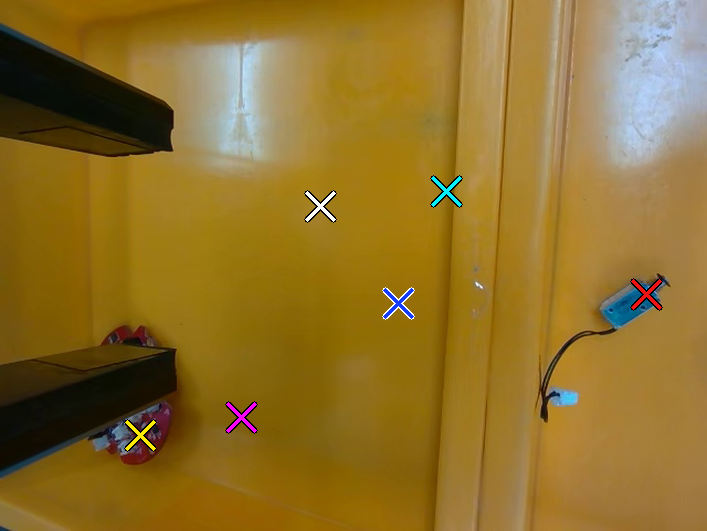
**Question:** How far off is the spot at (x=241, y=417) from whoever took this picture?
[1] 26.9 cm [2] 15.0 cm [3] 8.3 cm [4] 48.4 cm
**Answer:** [1] 26.9 cm

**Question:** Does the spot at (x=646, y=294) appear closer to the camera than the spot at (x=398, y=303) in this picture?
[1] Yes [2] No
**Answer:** [1] Yes

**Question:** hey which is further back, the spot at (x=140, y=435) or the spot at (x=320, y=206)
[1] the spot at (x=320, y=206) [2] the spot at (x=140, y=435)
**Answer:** [2] the spot at (x=140, y=435)

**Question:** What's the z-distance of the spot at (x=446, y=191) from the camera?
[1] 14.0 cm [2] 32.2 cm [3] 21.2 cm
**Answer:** [3] 21.2 cm

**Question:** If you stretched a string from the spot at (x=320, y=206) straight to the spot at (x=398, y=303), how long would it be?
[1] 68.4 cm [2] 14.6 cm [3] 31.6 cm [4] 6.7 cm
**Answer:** [4] 6.7 cm

